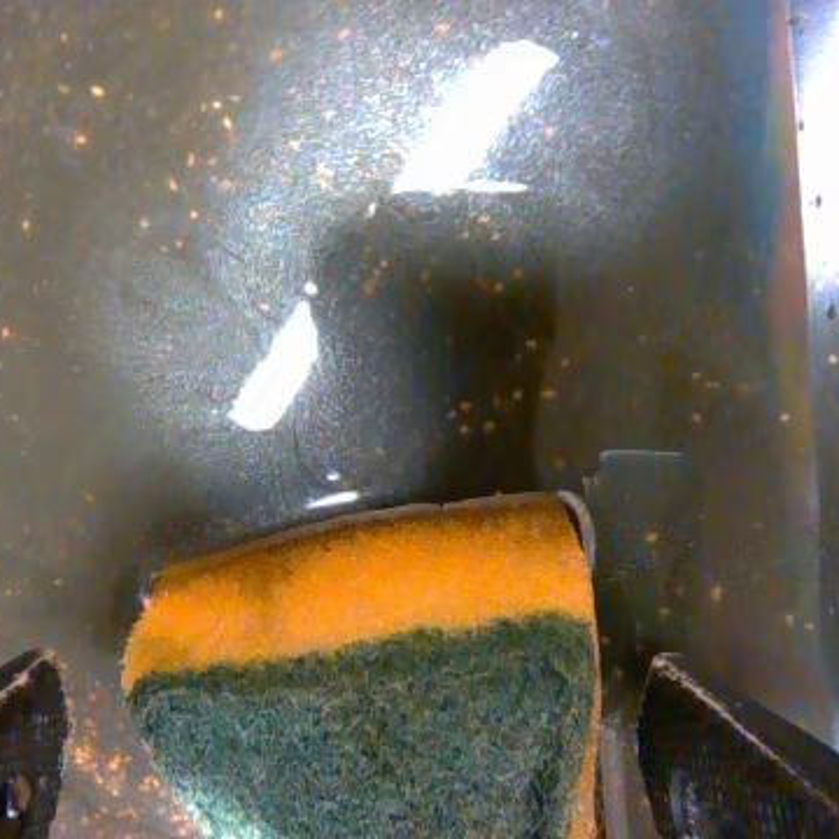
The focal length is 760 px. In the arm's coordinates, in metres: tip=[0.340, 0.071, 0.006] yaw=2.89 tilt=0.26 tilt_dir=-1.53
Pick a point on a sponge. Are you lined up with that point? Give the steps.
Sponge: at (364, 663)
Where the gripper would land: (348, 694)
Gap right in the picture ≈ 0.004 m
Gap up in the picture ≈ 0.010 m
Picture right, in the arm's axes = (cos(yaw), sin(yaw)) = (cos(2.89), sin(2.89)) = (-0.969, 0.249)
Picture up, in the arm's axes = (-sin(yaw), cos(yaw)) = (-0.249, -0.969)
Move = gap right × picture right + gap up × picture up = 0.004 × (-0.969, 0.249) + 0.010 × (-0.249, -0.969) = (-0.006, -0.009) m
New position = tip + move = (0.340, 0.071) + (-0.006, -0.009) = (0.334, 0.062) m
Length of the move = √((-0.006)² + (-0.009)²) = 0.011 m
Lined up (within 0.02 m)? 0.011 < 0.02, so yes
